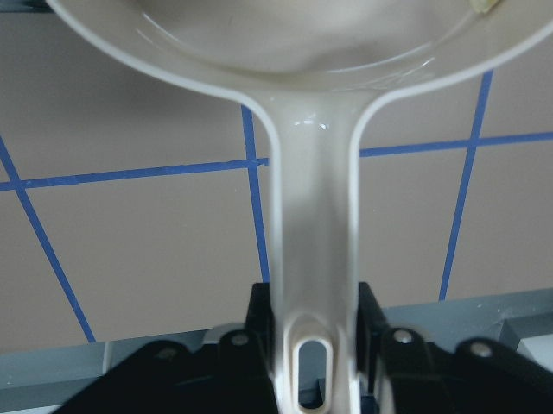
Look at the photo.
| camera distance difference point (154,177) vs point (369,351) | 292 mm. |
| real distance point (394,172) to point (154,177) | 256 mm. |
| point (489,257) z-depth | 526 mm. |
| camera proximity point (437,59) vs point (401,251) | Point (437,59). |
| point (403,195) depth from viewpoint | 461 mm. |
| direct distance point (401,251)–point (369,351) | 399 mm. |
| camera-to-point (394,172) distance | 444 mm. |
